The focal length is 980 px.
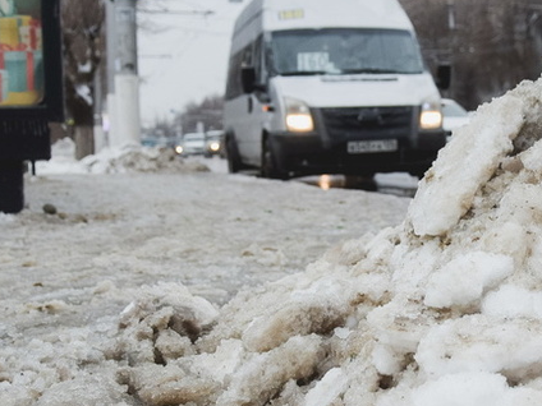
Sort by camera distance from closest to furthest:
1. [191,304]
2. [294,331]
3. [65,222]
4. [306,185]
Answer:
1. [294,331]
2. [191,304]
3. [65,222]
4. [306,185]

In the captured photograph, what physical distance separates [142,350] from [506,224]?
45.8 inches

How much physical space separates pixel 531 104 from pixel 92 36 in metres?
26.6

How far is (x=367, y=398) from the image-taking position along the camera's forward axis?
7.08ft

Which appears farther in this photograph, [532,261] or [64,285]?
[64,285]

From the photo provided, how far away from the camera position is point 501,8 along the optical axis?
48455mm

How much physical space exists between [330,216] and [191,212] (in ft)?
4.06

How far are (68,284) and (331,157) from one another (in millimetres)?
7641

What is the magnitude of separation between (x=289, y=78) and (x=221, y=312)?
9.33 metres

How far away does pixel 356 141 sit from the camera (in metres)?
11.7

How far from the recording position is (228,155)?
645 inches

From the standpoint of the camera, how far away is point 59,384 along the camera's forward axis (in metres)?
2.58

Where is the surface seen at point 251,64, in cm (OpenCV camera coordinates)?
(-25, -196, 1408)

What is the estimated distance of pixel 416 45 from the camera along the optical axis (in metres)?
13.0

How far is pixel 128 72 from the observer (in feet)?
57.8

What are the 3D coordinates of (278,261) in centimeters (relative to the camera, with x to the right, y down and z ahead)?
(4, 29, 493)

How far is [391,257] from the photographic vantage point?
296 cm

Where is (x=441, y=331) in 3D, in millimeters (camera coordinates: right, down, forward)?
(385, 290, 2172)

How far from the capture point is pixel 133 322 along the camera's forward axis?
126 inches

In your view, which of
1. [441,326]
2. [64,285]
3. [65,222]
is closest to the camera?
[441,326]

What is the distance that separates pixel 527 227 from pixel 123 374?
1.16 m

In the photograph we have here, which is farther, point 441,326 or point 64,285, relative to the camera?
point 64,285

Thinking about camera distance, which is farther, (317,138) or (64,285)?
(317,138)
